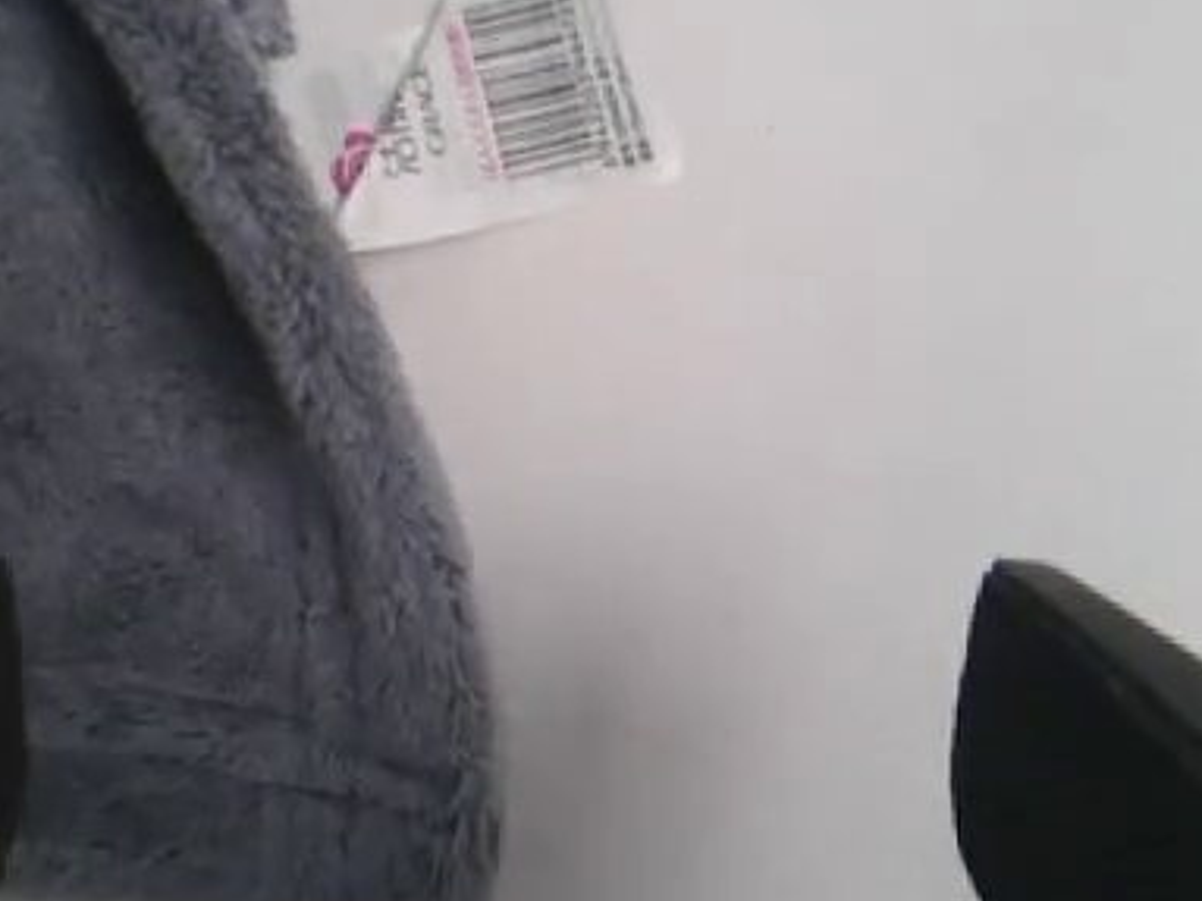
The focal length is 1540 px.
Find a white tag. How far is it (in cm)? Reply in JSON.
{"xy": [484, 117], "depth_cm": 18.5}
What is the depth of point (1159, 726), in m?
0.09
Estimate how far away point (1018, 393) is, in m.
0.17
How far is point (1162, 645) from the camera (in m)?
0.10
